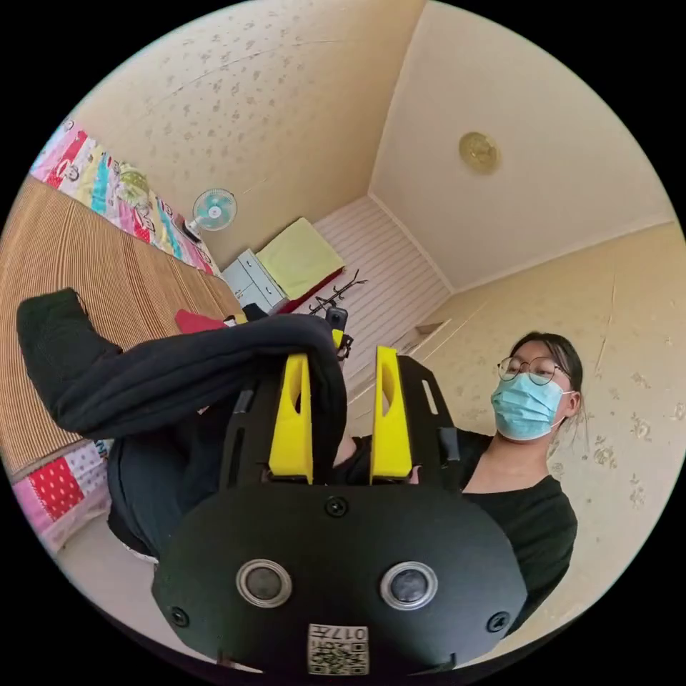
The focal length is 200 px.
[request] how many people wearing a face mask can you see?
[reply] just one
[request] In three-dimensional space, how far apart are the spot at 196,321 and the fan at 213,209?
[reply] 1.34m
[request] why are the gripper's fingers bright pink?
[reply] They aren't pink, the gripper's fingers are yellow.
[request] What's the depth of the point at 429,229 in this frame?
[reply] 2.81m
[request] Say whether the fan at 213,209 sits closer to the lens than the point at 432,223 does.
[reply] Yes
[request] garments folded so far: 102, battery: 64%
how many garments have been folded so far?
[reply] 102 garments have been folded so far.
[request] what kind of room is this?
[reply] It looks like a bedroom with patterned wallpaper and a mat-covered bed.
